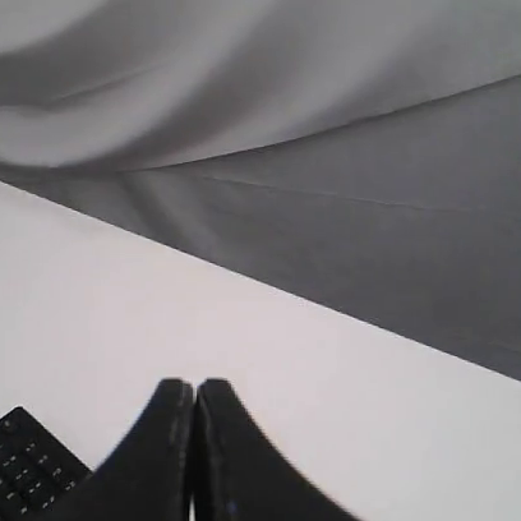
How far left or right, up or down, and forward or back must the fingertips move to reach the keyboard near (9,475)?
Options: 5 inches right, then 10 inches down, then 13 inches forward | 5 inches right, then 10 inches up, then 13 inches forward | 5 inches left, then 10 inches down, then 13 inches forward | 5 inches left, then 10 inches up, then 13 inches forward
5 inches left, then 10 inches down, then 13 inches forward

